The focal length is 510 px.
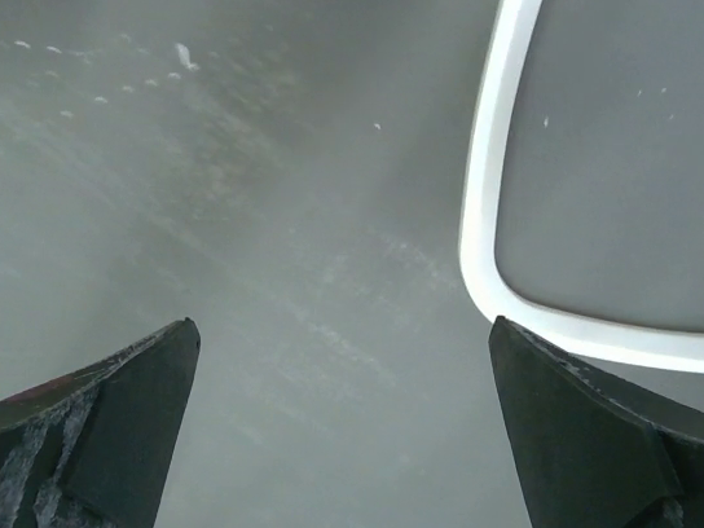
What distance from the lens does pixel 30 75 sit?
24.9 centimetres

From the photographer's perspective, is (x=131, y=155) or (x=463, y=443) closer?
(x=131, y=155)

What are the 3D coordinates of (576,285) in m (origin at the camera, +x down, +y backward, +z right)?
(0.011, -0.252, 0.112)

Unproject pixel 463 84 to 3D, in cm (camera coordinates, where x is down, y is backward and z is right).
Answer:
(-8.1, -22.7, 5.0)

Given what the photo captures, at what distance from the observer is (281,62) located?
0.23 m

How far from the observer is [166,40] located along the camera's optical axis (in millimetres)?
236

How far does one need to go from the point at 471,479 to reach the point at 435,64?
23.3 cm

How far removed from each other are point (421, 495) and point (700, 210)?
219mm

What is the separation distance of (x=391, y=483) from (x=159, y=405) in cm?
22.3

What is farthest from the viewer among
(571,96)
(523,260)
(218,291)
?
(218,291)

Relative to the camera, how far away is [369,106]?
23.5 centimetres

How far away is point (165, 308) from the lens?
0.28m

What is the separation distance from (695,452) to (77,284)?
29.9 centimetres

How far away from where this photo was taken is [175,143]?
0.827ft

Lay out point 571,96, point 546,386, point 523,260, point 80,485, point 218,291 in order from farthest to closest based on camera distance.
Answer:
1. point 218,291
2. point 523,260
3. point 571,96
4. point 546,386
5. point 80,485

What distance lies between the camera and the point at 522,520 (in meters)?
0.31

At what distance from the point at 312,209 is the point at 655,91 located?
0.16m

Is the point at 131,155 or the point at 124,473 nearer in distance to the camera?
the point at 124,473

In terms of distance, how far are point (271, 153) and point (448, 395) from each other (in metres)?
0.16

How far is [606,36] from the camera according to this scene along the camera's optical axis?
214mm

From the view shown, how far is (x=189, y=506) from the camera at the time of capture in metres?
0.33

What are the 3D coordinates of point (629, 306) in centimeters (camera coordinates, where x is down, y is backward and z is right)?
(2.1, -25.3, 14.0)

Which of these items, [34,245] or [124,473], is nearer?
[124,473]
